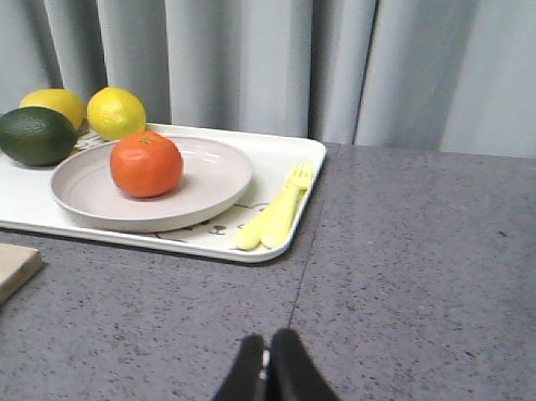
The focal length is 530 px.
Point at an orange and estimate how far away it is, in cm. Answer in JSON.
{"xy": [145, 160], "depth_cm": 50.8}
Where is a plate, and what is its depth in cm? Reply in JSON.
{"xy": [217, 171], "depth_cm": 60.4}
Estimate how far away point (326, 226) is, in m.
0.50
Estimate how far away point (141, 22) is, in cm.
69.9
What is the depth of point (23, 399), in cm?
32.2
